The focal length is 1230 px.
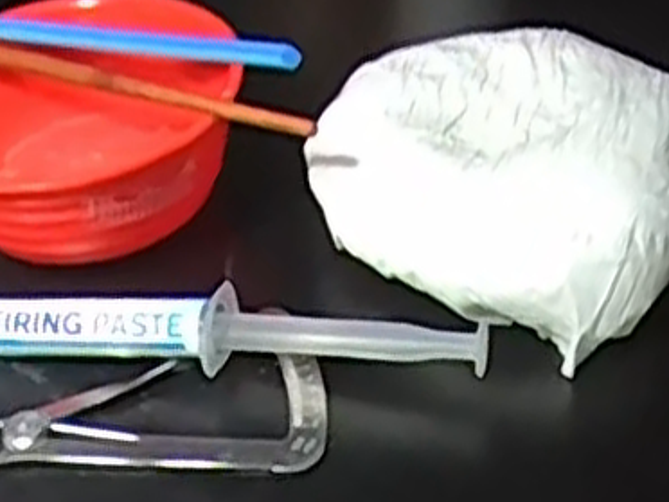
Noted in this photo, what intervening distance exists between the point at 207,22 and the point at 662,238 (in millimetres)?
166

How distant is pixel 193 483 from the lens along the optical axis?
326 mm

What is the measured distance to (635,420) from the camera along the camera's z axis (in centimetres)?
34.3

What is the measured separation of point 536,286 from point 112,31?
0.539ft

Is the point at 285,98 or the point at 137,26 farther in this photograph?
the point at 285,98

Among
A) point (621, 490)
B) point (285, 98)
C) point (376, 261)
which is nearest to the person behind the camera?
point (621, 490)

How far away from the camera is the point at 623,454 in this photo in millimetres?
339

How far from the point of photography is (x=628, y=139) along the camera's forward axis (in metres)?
0.358

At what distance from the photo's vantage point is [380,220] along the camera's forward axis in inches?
14.58

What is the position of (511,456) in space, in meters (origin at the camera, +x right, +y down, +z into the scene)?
(0.050, 0.058, 0.343)

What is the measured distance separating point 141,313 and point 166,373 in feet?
0.069

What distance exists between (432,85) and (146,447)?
0.150 meters

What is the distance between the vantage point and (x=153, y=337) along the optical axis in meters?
0.349

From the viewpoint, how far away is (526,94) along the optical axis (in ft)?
1.291

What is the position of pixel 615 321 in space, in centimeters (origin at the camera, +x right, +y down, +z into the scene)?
(7.9, 2.0, 34.1)

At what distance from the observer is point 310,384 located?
35.0 cm

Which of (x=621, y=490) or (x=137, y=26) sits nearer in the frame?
(x=621, y=490)

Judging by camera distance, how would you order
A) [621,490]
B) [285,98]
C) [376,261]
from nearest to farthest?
[621,490] < [376,261] < [285,98]

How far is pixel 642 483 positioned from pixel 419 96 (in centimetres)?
14.2

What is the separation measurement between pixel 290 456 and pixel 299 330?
1.44 inches

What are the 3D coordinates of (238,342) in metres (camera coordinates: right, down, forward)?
(-0.027, 0.026, 0.350)

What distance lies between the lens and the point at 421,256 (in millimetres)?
361

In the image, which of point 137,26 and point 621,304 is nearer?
point 621,304
